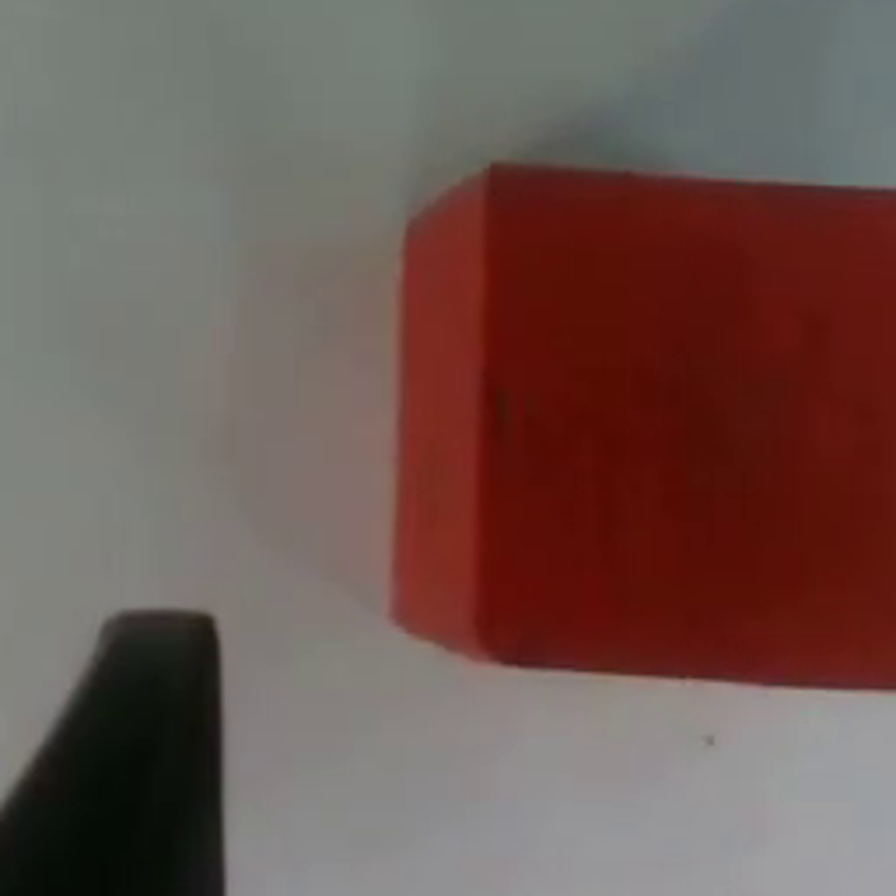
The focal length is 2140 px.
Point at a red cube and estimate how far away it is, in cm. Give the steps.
Position in the image: (684, 393)
Edge pixels: (675, 672), (701, 182)
Size in pixels = √((701 - 675)² + (672 - 182)²) = 491 px
Physical size ≈ 4.7 cm
Distance from the camera = focal length × physical size / size in pixels = 2140 × 4.7 / 491 = 20.5 cm
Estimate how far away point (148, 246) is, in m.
0.255
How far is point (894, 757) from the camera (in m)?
0.254
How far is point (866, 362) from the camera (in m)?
0.208
